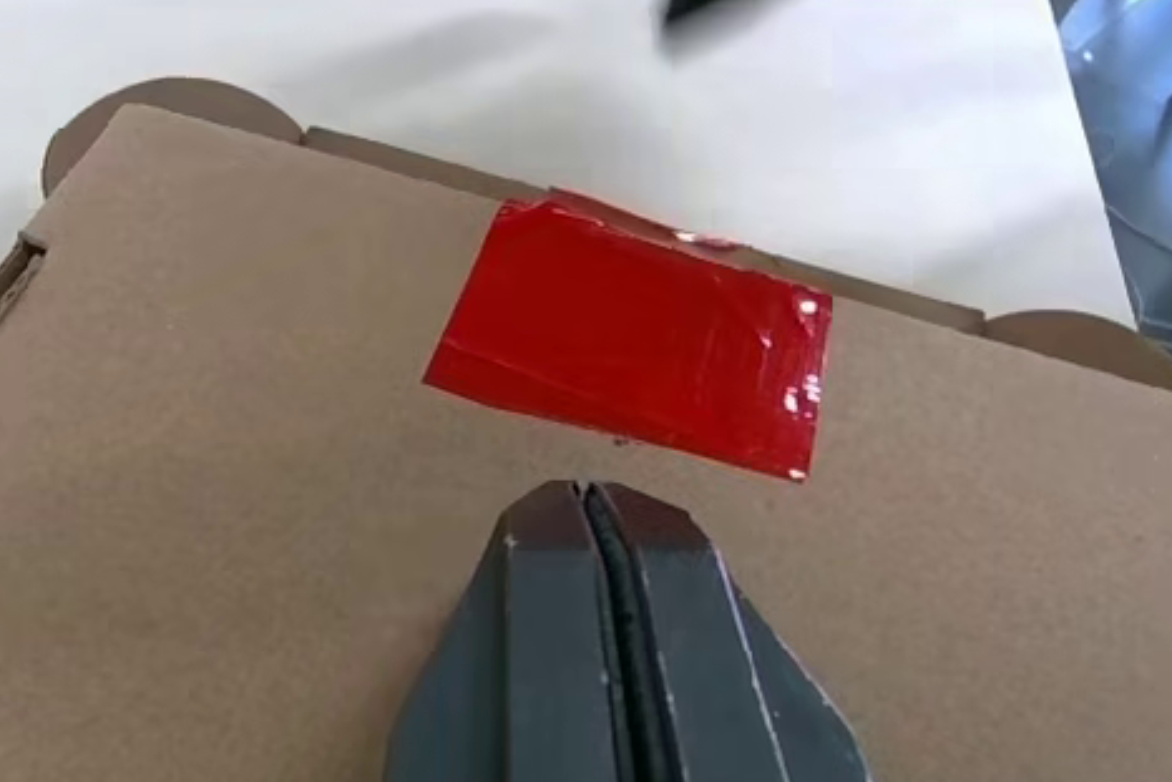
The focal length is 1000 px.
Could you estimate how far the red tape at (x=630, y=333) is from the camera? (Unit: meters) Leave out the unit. 0.121
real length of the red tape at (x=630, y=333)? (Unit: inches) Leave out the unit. 1.8
